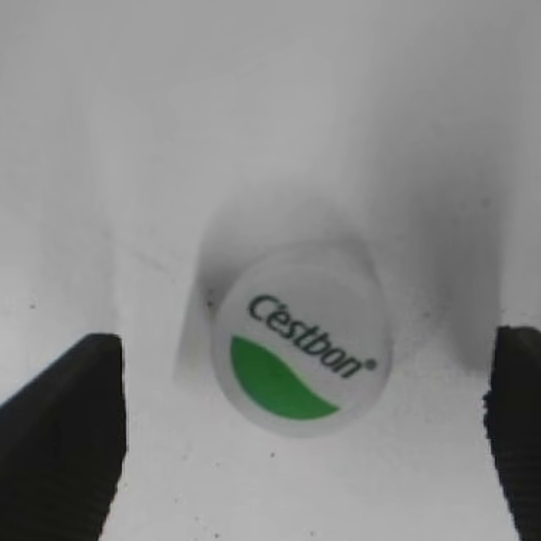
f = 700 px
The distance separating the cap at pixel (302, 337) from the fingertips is 1.4cm.
